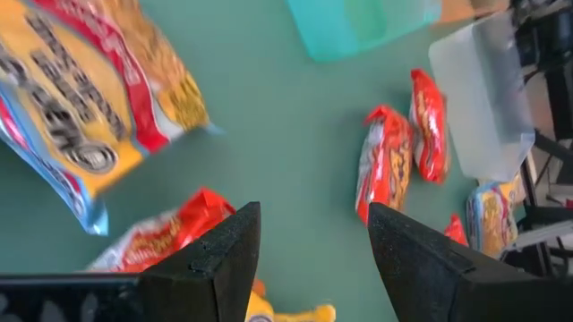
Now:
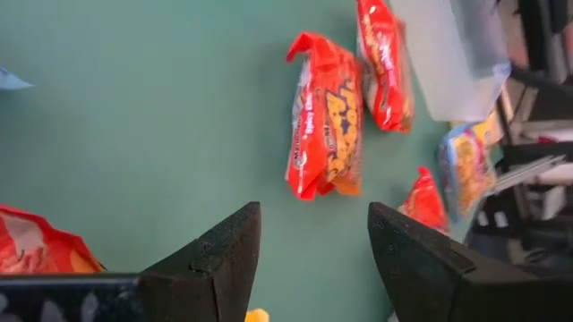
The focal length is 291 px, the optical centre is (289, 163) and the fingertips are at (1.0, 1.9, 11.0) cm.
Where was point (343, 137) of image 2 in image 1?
[399, 183]
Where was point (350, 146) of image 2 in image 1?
[403, 191]
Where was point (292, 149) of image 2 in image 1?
[362, 188]
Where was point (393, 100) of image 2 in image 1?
[436, 158]
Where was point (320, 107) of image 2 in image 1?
[387, 160]
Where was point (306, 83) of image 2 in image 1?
[379, 143]
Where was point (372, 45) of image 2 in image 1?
[422, 115]
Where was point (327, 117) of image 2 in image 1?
[390, 168]
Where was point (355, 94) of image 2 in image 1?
[408, 151]
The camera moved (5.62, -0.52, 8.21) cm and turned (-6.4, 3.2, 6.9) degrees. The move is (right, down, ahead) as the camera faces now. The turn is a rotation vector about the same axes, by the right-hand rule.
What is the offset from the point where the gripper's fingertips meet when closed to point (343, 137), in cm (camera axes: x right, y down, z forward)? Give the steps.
Match in image 1: (399, 183)
Lens distortion: small
With the camera's turn undone = (399, 183) rotated by (6.4, -3.2, -6.9) degrees = (381, 138)
Parallax in x = 381 - 343 = 38 px
Pixels from centre = 381 - 289 = 92 px
Depth = (focal length * move right - pixels from centre * move ahead) / parallax = (291 * 5.62 - 92 * 8.21) / 38 = (1635.42 - 755.32) / 38 = 880.1 / 38 = 23.2 cm
Right of the camera = (x - centre x) * depth / focal length = (343 - 289) * 23.2 / 291 = 4.3 cm
Down from the camera = (y - centre y) * depth / focal length = (137 - 163) * 23.2 / 291 = -2.1 cm
Offset = (right, down, depth) - fingertips = (4.3, -2.1, 23.2) - (1.0, 1.9, 11.0) = (3.3, -4.0, 12.2) cm
Between the fingers? no
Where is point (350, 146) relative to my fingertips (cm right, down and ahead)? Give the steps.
Match in image 1: (403, 191)
Lens distortion: small
With the camera's turn undone = (403, 191) rotated by (6.4, -3.2, -6.9) degrees = (385, 146)
Parallax in x = 385 - 350 = 35 px
Pixels from centre = 385 - 289 = 96 px
Depth = (focal length * move right - pixels from centre * move ahead) / parallax = (291 * 5.62 - 96 * 8.21) / 35 = (1635.42 - 788.16) / 35 = 847.26 / 35 = 24.2 cm
Right of the camera = (x - centre x) * depth / focal length = (350 - 289) * 24.2 / 291 = 5.1 cm
Down from the camera = (y - centre y) * depth / focal length = (146 - 163) * 24.2 / 291 = -1.4 cm
Offset = (right, down, depth) - fingertips = (5.1, -1.4, 24.2) - (1.0, 1.9, 11.0) = (4.1, -3.3, 13.2) cm
Between the fingers? no
